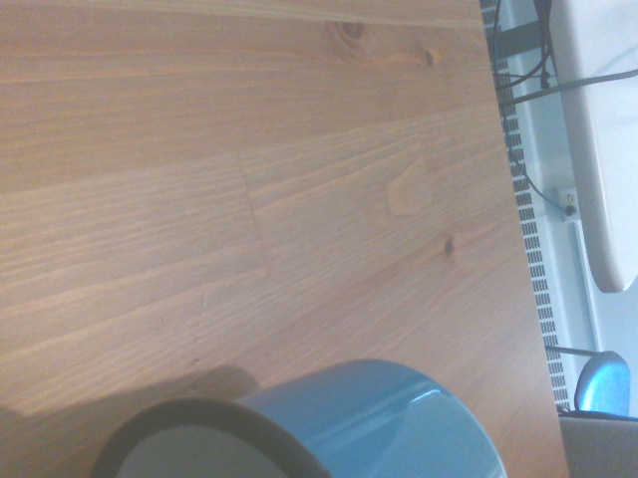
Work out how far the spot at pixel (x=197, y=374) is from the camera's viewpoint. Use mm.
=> 182
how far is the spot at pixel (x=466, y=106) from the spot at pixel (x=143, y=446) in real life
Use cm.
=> 28.0
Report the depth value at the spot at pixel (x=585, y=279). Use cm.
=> 190.3
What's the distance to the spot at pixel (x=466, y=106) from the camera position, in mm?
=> 351
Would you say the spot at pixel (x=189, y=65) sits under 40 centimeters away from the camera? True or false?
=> true
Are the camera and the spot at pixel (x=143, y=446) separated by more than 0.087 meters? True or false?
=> true
